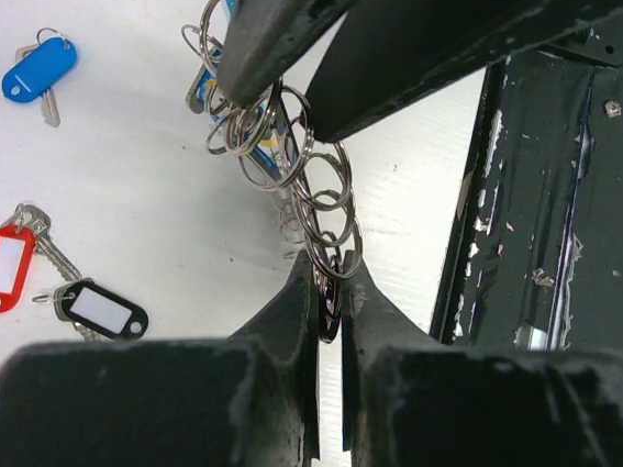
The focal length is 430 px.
The breadth of the blue-tagged key at (37, 71) is about 2.1 cm.
The breadth of the black-tagged key at (88, 304) is about 2.2 cm.
The longest measurement of the blue-tagged key at (37, 71) is around 4.8 cm.
The 3D distance between the blue-tagged key at (37, 71) and the black-tagged key at (88, 304) comes to 13.9 cm.
